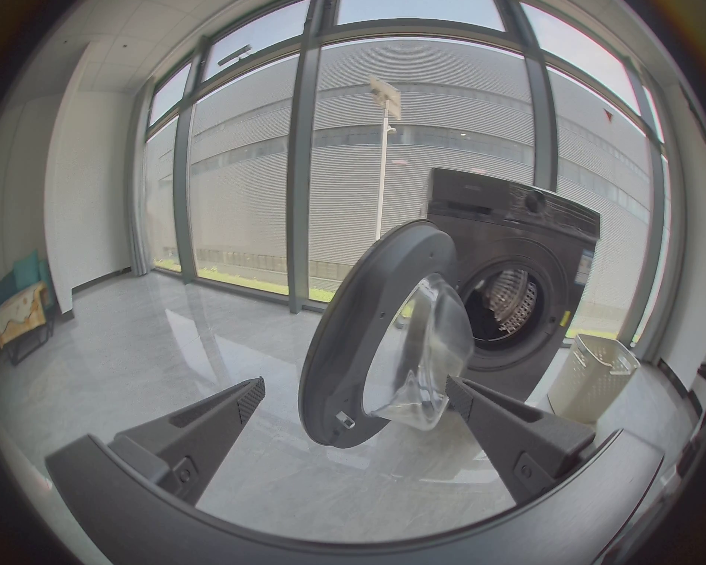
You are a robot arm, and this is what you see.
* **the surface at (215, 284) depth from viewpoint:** 165.6 cm.
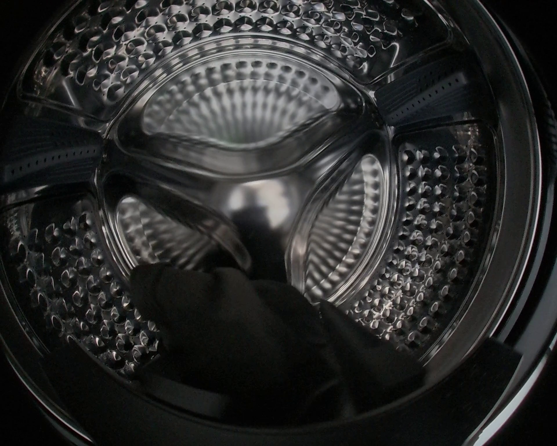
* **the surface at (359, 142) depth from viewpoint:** 20.2 cm.
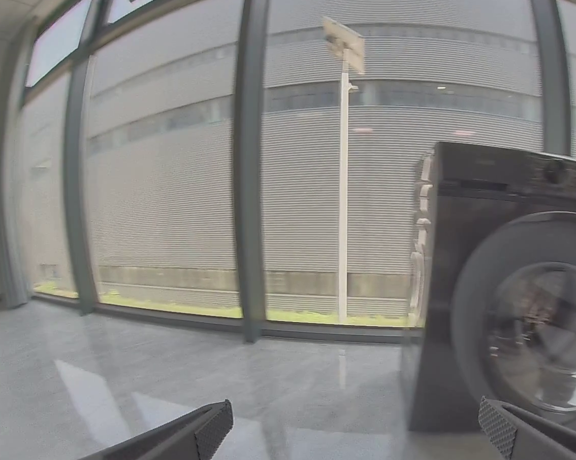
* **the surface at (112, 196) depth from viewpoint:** 167.4 cm.
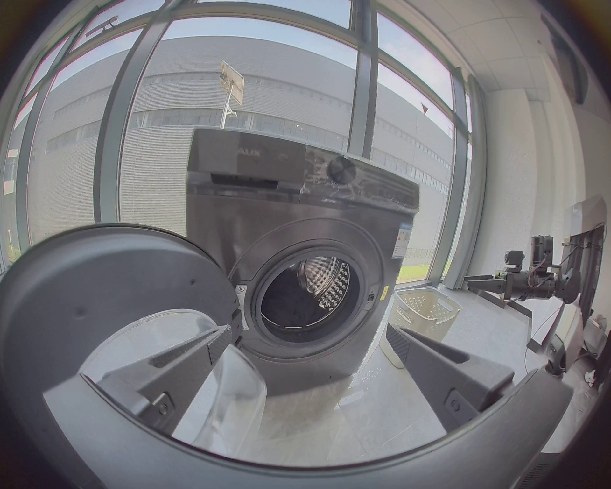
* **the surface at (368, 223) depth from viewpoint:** 38.2 cm.
